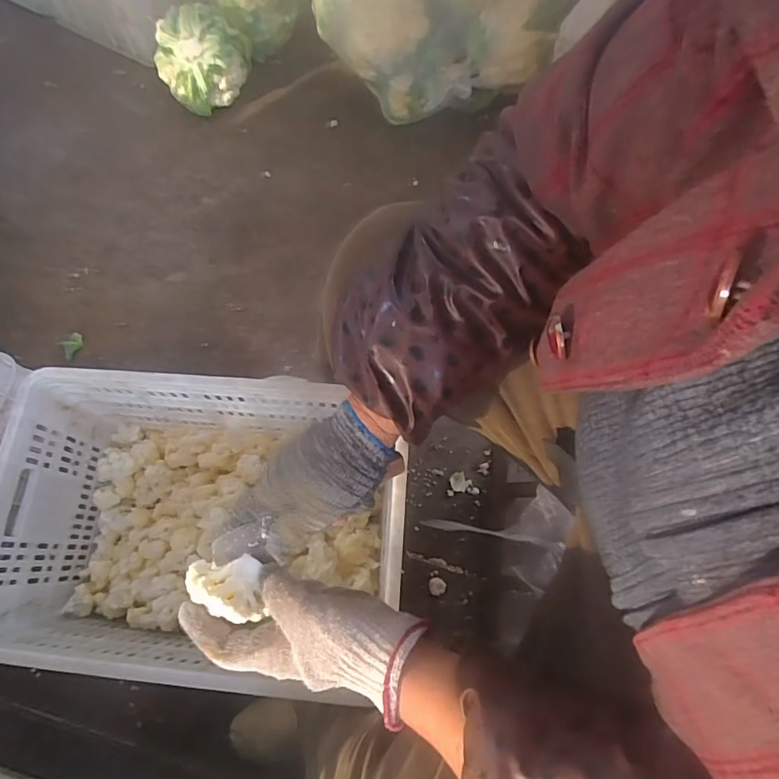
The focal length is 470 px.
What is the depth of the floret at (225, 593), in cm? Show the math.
Edge pixels: (185, 589), (261, 589)
Physical span: about 5.8 cm
Apparent span = 261 - 185 = 76 px
Depth = focal length * physical span / apparent span = 470 * 5.8 / 76 = 35.9 cm
